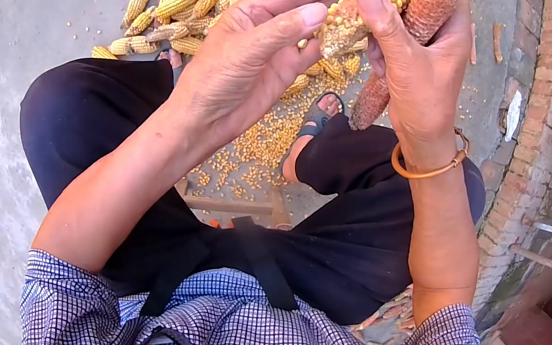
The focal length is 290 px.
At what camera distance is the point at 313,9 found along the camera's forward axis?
153 mm

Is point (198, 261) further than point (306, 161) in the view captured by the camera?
No

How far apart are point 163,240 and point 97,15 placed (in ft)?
1.982

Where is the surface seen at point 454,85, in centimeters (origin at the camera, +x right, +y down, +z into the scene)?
(12.1, -5.6, 16.0)

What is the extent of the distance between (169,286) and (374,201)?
11.60 inches

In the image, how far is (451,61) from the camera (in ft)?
0.495

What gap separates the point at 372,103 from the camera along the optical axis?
233 millimetres

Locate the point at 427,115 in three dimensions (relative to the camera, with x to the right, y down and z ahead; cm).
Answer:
(9.6, -3.5, 16.2)

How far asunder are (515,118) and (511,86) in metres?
0.129

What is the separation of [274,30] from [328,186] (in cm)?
40.7

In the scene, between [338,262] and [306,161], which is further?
[306,161]

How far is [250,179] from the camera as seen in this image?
76.5 centimetres

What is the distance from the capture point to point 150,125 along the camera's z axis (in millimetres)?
193

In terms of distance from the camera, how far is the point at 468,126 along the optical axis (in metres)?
0.787

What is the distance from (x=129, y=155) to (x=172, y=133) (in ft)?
0.138

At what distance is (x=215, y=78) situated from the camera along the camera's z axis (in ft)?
0.541

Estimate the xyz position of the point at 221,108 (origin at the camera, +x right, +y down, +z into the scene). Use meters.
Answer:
(-0.035, -0.041, 0.180)

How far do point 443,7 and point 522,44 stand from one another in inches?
41.42

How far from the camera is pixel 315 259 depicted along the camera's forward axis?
15.25 inches

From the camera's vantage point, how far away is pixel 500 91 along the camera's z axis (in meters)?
0.757
